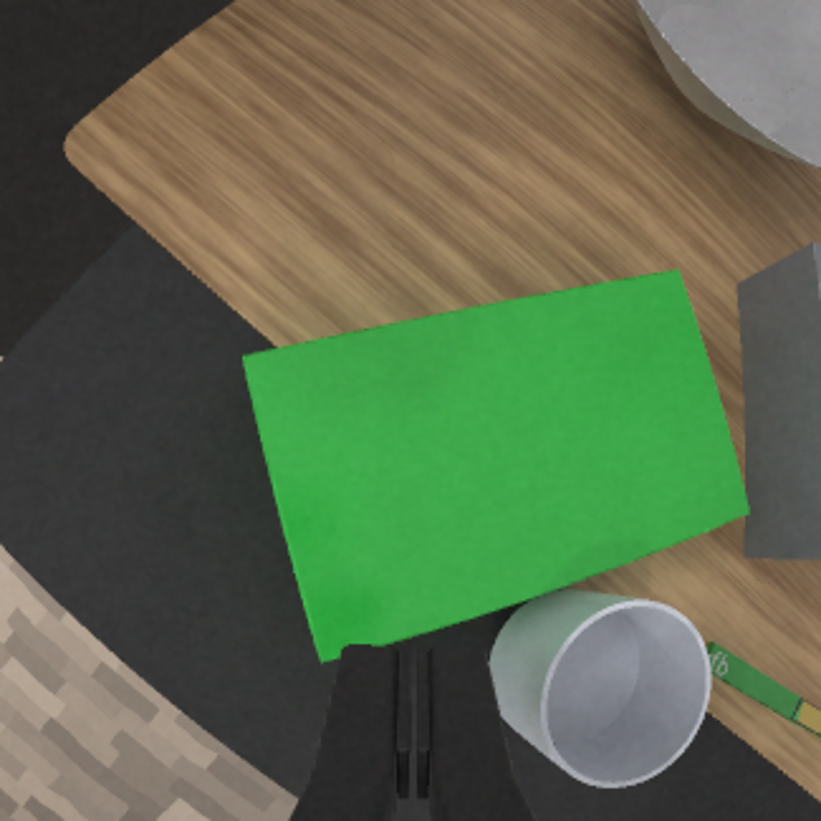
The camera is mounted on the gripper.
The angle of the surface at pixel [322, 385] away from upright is 90°.
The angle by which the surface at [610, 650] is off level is 0°.
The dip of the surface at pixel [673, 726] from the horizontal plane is 90°.
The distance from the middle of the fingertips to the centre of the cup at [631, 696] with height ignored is 0.07 m.
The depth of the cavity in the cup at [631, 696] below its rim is 0.04 m.
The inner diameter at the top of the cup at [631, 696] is 0.05 m.
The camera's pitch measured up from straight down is 15°.
